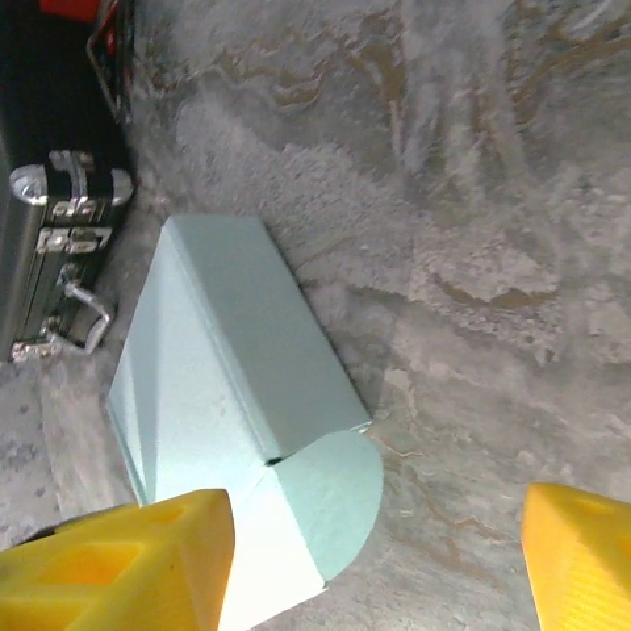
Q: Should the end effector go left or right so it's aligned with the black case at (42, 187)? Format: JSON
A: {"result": "left"}
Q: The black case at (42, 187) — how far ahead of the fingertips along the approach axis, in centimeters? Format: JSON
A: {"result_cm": 21.6}
